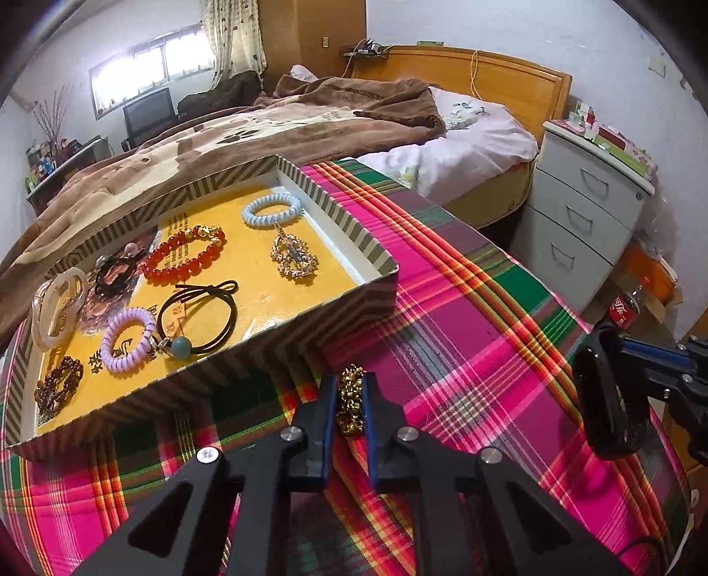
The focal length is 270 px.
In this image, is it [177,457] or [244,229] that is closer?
[177,457]

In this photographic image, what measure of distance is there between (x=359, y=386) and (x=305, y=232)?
0.138m

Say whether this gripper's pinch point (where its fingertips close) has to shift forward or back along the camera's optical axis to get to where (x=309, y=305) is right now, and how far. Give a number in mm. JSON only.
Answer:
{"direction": "forward", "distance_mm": 32}

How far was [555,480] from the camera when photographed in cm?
8.8

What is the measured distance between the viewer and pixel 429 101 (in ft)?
2.522

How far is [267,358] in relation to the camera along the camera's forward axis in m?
0.125

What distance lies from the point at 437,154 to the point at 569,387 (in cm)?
55.7

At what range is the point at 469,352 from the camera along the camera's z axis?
14.1cm

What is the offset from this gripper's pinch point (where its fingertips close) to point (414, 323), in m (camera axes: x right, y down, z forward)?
(0.037, -0.027, 0.024)

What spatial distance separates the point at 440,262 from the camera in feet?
0.620

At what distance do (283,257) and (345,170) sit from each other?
183 mm

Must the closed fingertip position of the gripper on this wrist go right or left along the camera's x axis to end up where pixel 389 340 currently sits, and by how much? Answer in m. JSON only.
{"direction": "right", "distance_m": 0.021}

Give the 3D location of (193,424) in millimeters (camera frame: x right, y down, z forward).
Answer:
(-82, 59, 115)

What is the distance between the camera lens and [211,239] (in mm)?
209

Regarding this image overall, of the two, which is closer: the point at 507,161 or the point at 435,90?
the point at 507,161

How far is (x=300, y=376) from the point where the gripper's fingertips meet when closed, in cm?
2.6

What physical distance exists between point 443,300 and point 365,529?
137 millimetres

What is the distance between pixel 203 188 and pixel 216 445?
25.7cm

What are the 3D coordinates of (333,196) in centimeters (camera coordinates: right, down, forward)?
(-1.8, -11.5, 25.6)

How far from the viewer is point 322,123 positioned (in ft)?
2.243

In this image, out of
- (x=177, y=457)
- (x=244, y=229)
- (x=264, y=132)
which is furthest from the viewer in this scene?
(x=264, y=132)

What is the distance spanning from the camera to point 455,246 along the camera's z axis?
201 millimetres

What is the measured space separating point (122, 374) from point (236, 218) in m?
0.171

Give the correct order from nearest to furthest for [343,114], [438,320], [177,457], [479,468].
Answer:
[479,468] → [177,457] → [438,320] → [343,114]

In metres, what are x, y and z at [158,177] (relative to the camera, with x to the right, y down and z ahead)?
(-0.480, -0.330, 0.489)

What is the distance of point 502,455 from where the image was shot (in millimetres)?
62

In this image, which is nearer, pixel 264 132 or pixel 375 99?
pixel 264 132
